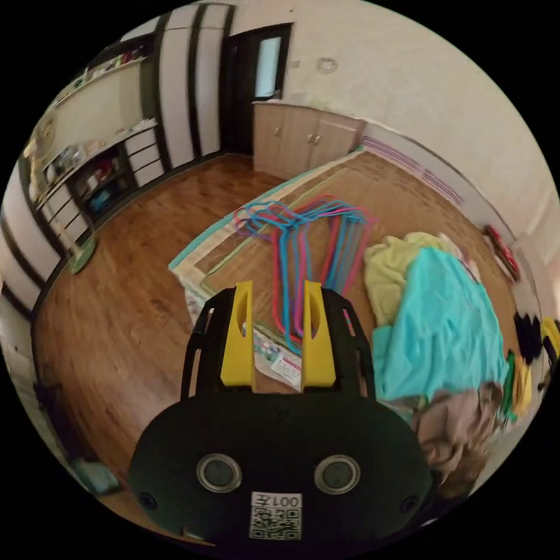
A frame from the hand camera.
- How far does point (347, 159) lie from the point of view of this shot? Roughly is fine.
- Close to 1005 mm.
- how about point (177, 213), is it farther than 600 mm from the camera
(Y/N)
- Y
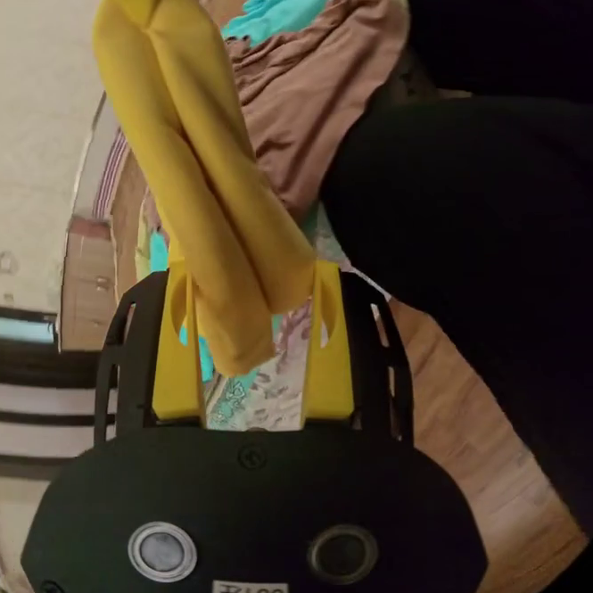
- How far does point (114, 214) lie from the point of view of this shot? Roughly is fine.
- Close to 1551 mm.
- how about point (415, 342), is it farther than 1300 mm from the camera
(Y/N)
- N
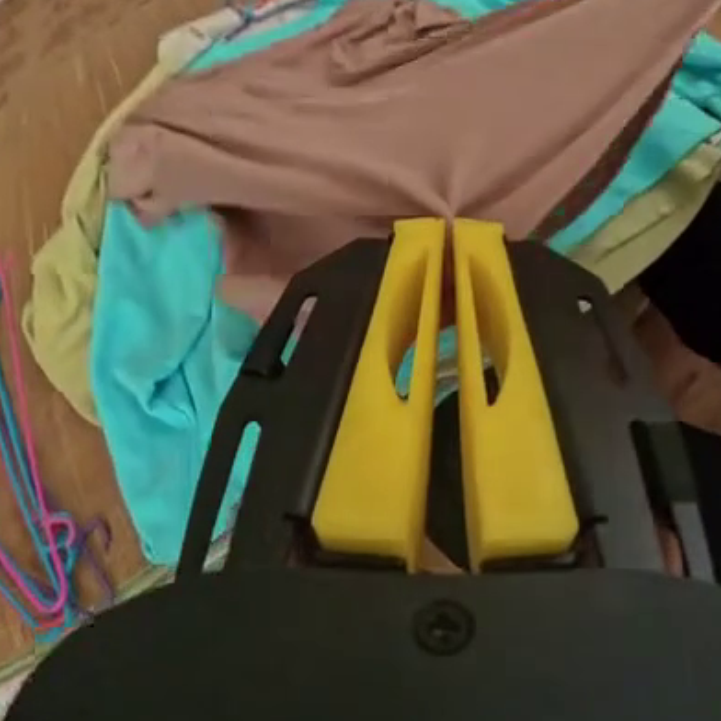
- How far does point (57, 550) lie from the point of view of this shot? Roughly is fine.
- Close to 450 mm.
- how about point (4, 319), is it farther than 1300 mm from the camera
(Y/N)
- N
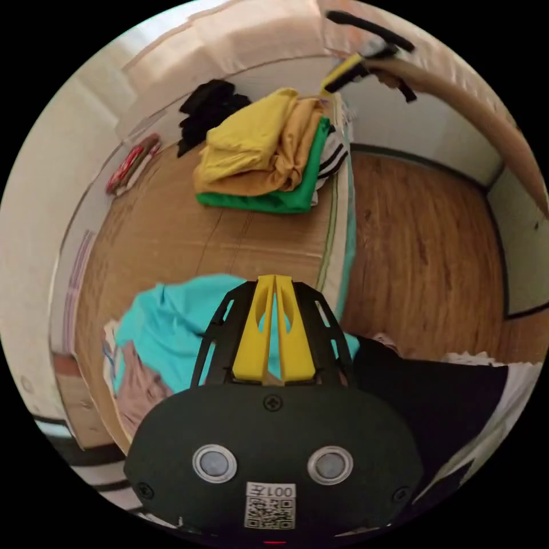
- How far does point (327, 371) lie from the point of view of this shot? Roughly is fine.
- Close to 61 mm.
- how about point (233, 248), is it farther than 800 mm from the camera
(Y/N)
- N
